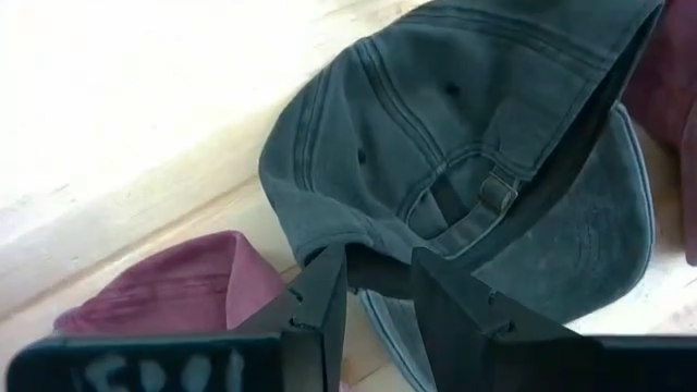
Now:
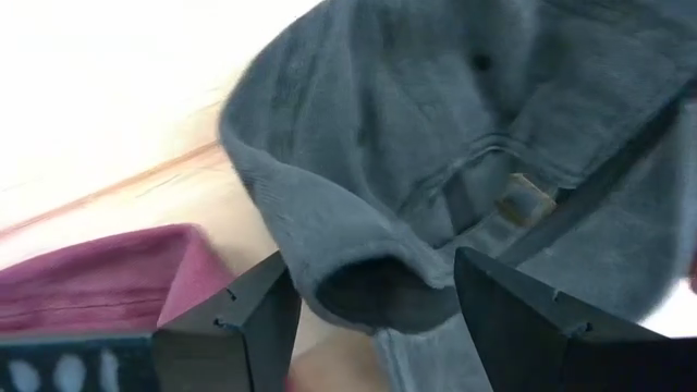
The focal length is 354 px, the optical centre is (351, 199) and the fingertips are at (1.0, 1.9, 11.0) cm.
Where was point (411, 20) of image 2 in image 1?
[388, 69]
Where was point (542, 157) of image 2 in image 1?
[505, 157]
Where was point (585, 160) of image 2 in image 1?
[534, 157]
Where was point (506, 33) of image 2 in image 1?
[466, 66]
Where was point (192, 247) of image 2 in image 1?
[239, 247]
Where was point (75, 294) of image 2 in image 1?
[175, 279]
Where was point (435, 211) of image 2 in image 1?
[427, 208]
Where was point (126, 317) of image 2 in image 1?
[208, 293]
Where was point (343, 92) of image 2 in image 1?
[343, 128]
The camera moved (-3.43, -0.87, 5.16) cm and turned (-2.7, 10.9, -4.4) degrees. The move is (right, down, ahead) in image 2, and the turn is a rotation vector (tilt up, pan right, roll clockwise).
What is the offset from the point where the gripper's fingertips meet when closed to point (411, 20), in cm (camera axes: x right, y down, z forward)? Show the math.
Same point in image 1: (388, 69)
Lens distortion: small
With the camera's turn undone = (388, 69) rotated by (2.7, -10.9, 4.4) degrees = (331, 51)
Shift in x = 331 − 411 = -80 px
Pixels from centre = 331 − 351 = -20 px
Depth = (focal length × move right − pixels from centre × move ahead) / shift = (354 × (-3.43) − (-20) × 5.16) / (-80) = (-1214.22 − (-103.2)) / (-80) = -1111.02 / (-80) = 13.9 cm
Right of the camera = (x − centre x) × depth / focal length = (411 − 351) × 13.9 / 354 = 2.4 cm
Down from the camera = (y − centre y) × depth / focal length = (20 − 199) × 13.9 / 354 = -7.0 cm
From the fingertips = (right, down, depth) − fingertips = (2.4, -7.0, 13.9) − (1.0, 1.9, 11.0) = (1.4, -8.9, 2.9) cm
Would closing now pinch that exact spot? no
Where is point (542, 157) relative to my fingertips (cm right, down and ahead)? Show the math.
Same point in image 1: (505, 157)
Lens distortion: small
With the camera's turn undone = (505, 157) rotated by (2.7, -10.9, 4.4) degrees = (434, 152)
Shift in x = 434 − 542 = -108 px
Pixels from centre = 434 − 351 = 83 px
Depth = (focal length × move right − pixels from centre × move ahead) / shift = (354 × (-3.43) − 83 × 5.16) / (-108) = (-1214.22 − 428.28) / (-108) = -1642.5 / (-108) = 15.2 cm
Right of the camera = (x − centre x) × depth / focal length = (542 − 351) × 15.2 / 354 = 8.2 cm
Down from the camera = (y − centre y) × depth / focal length = (157 − 199) × 15.2 / 354 = -1.8 cm
From the fingertips = (right, down, depth) − fingertips = (8.2, -1.8, 15.2) − (1.0, 1.9, 11.0) = (7.2, -3.7, 4.2) cm
Would closing now pinch that exact spot? no
